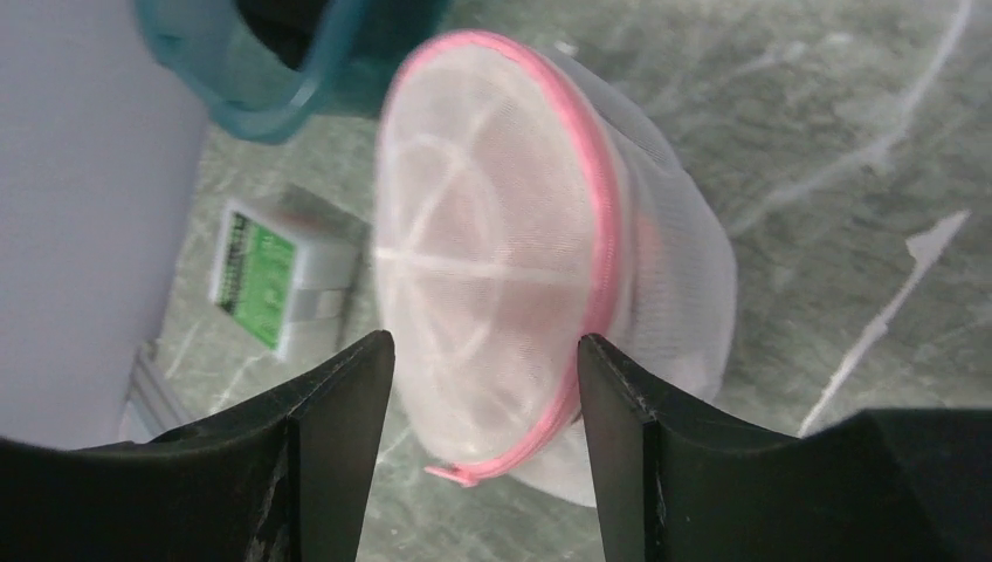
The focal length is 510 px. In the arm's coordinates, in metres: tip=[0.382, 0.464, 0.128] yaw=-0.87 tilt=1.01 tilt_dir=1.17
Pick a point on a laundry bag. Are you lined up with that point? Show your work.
Laundry bag: at (549, 237)
Where the gripper would land if lowered vertically: (515, 337)
Gap right in the image ≈ 0.014 m
Gap up in the image ≈ 0.032 m
Image right, in the arm's axes = (cos(yaw), sin(yaw)) = (cos(-0.87), sin(-0.87)) = (0.645, -0.764)
Image up, in the arm's axes = (-sin(yaw), cos(yaw)) = (0.764, 0.645)
Move = gap right × image right + gap up × image up = 0.014 × (0.645, -0.764) + 0.032 × (0.764, 0.645) = (0.033, 0.010) m
Goal = tip + move = (0.382, 0.464) + (0.033, 0.010) = (0.415, 0.474) m
Distance to move = √(0.033² + 0.010²) = 0.034 m
Lined up (within 0.02 m)? 0.034 ≥ 0.02, so no
